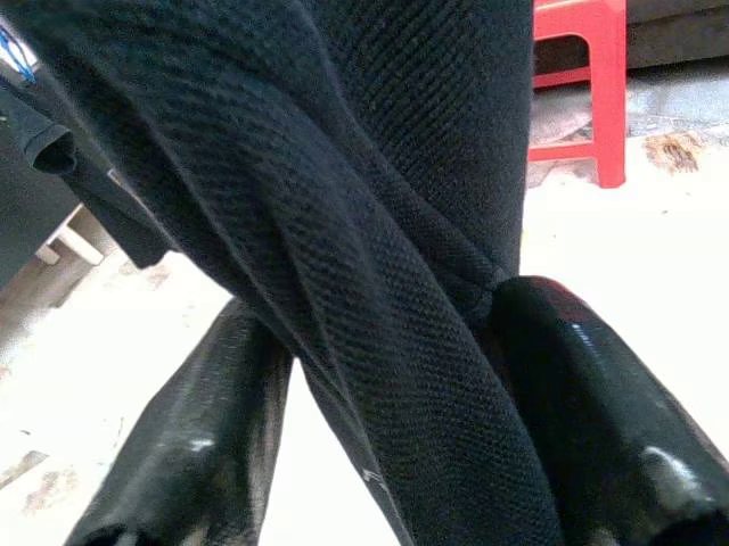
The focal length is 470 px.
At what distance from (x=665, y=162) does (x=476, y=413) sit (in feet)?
3.93

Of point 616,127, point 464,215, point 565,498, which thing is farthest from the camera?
point 616,127

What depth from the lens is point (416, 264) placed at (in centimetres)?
6.1

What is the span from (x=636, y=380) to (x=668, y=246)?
101.9 cm

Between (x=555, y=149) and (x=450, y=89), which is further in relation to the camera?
(x=555, y=149)

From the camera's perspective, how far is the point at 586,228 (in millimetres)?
986

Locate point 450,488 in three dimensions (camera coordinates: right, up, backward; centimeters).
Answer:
(1.1, -3.1, -6.4)

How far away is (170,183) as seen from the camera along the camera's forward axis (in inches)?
2.38

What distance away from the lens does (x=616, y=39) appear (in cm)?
84.6

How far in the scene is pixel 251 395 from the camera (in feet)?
0.21

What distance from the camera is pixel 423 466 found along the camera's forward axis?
0.206 ft

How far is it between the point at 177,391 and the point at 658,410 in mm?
62

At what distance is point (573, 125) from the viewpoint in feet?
3.86

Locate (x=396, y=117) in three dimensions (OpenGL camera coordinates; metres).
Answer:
(0.004, 0.023, -0.070)

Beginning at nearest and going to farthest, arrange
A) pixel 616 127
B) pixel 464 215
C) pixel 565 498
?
pixel 565 498 → pixel 464 215 → pixel 616 127

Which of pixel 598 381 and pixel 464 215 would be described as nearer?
pixel 598 381

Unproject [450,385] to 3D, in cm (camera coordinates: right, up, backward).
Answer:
(1.1, -1.5, -6.1)

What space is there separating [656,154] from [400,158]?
120.8cm

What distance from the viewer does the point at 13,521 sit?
36.85 inches

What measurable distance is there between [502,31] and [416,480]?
0.220ft

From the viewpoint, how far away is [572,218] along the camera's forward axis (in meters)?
1.01

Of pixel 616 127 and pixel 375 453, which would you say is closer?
pixel 375 453
